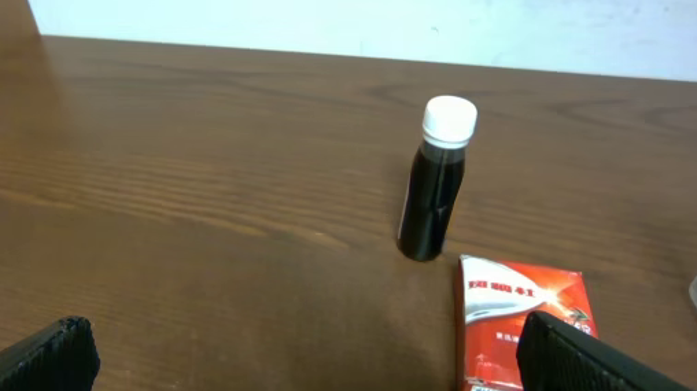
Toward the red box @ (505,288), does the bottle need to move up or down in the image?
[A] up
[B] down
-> [B]
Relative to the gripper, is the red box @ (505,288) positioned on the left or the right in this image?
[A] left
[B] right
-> [B]
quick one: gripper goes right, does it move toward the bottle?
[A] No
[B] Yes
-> [B]
